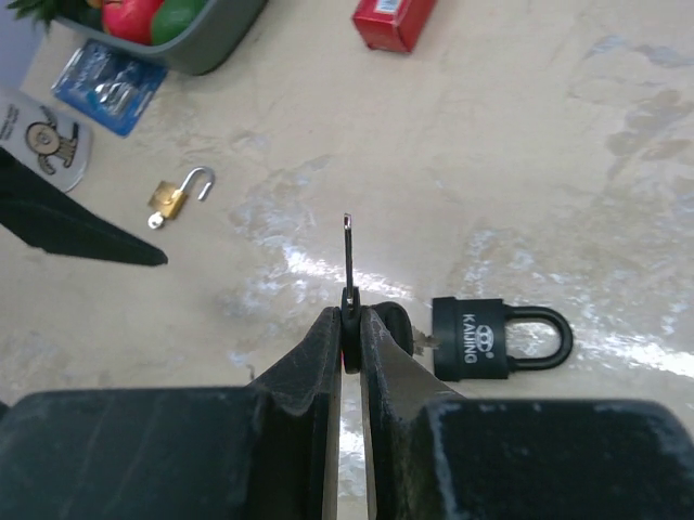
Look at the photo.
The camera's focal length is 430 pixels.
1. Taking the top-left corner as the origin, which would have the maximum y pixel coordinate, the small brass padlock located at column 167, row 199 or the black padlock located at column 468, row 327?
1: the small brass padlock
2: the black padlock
2
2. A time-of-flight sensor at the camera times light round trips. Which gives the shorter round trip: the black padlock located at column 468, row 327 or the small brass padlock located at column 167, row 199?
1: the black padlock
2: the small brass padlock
1
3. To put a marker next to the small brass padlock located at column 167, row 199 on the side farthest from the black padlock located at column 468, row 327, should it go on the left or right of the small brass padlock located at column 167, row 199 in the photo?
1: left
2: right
1
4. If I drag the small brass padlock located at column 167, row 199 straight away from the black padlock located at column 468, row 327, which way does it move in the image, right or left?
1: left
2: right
1
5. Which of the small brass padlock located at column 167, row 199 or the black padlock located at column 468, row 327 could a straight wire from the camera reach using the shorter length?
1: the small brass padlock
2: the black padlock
2
